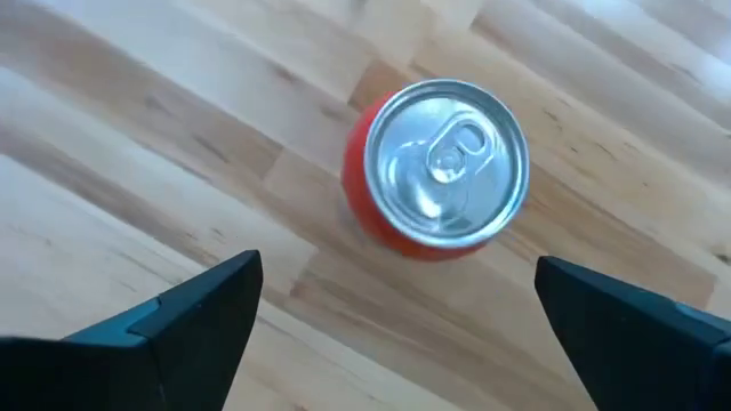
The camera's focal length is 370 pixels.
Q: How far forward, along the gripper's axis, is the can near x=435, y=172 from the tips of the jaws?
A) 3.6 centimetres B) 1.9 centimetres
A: B
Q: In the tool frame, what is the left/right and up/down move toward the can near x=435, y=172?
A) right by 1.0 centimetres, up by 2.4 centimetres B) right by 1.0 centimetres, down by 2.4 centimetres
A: A
